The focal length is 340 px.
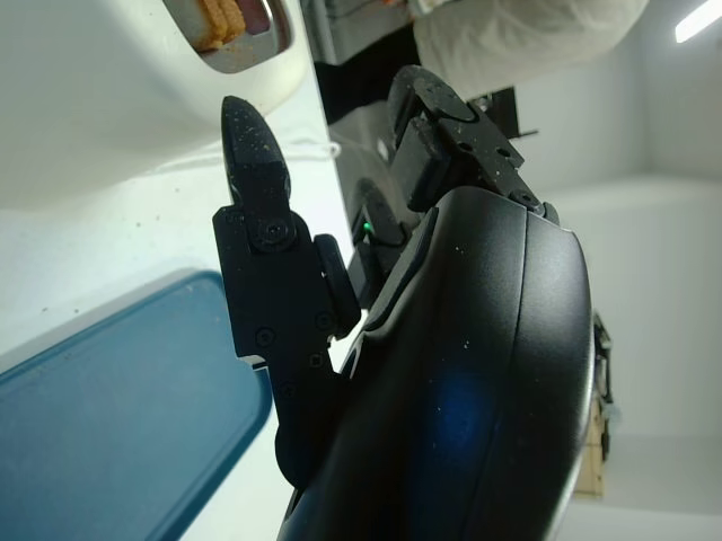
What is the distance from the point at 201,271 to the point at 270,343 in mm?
245

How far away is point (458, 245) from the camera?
67 millimetres

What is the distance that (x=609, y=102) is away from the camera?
8.238 ft

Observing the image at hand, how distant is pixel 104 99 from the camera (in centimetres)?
11.2

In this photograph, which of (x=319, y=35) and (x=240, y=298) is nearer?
(x=240, y=298)

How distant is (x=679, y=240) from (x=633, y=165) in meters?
0.643

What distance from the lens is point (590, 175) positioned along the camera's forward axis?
2678 mm

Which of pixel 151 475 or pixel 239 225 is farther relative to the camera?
pixel 151 475

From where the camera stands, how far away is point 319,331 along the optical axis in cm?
7.4

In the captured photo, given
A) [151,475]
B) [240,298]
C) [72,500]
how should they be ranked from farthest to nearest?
[151,475] → [72,500] → [240,298]

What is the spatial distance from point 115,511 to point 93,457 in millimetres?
40

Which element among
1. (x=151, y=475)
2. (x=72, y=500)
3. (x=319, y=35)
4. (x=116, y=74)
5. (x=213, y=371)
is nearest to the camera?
(x=116, y=74)

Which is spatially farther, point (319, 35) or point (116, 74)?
point (319, 35)

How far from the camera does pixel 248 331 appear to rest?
0.072 metres

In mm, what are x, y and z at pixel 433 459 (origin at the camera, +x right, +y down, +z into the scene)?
(13, 31, 53)

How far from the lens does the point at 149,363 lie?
0.242m

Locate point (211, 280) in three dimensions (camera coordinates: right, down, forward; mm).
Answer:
(-120, 14, 297)

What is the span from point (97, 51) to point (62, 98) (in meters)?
0.029

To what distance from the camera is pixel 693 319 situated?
2.393 meters

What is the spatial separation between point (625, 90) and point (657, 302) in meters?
1.585

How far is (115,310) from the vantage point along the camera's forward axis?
226mm

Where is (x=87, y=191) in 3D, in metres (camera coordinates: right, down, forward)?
(-0.162, -0.046, 0.209)

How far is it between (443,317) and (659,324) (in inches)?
133.46
